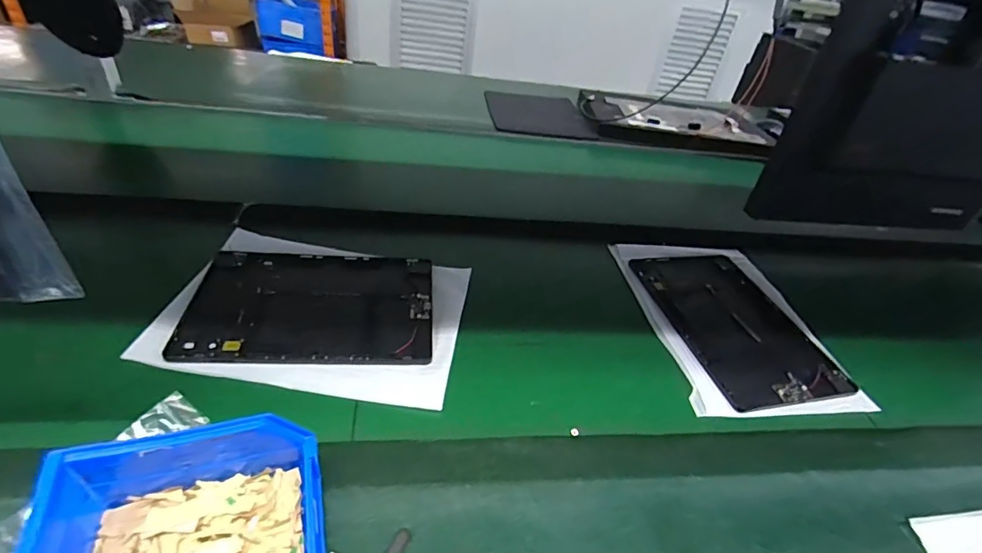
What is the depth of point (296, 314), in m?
0.491
